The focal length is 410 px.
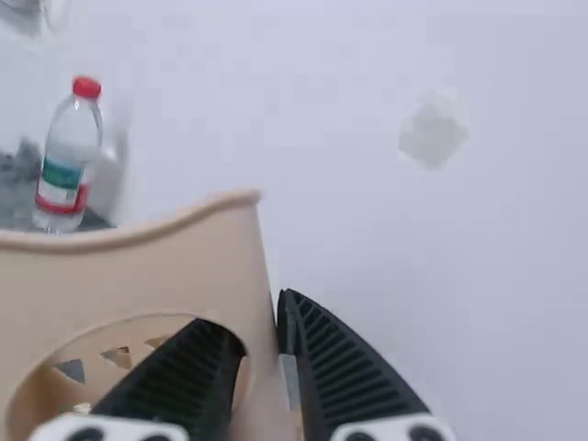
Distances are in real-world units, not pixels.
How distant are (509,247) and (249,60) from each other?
37.3 cm

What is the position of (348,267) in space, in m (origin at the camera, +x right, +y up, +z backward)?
(0.060, -0.061, -0.542)

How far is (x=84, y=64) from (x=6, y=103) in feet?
0.604

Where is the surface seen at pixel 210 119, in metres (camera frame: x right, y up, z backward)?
(-0.123, 0.135, -0.553)

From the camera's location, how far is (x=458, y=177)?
0.457 m

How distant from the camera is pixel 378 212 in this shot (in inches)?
19.85

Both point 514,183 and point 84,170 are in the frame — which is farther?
point 84,170

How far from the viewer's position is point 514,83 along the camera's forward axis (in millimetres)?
412

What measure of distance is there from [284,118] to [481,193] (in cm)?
24.6

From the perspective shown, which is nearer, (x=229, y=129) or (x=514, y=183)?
(x=514, y=183)

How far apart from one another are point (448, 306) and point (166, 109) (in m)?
0.452

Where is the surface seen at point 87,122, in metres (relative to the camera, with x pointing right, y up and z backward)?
(-0.272, 0.124, -0.526)

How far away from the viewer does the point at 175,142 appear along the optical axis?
58.7 centimetres

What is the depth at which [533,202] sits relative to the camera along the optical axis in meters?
0.435

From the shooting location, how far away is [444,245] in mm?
485

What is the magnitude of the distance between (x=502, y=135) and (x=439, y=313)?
222 millimetres

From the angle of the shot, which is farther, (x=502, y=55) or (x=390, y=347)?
(x=390, y=347)

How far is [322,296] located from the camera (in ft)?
1.871

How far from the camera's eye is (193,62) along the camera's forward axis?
535 mm

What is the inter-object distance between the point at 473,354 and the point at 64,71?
69.4 centimetres

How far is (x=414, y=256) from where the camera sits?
0.503 meters
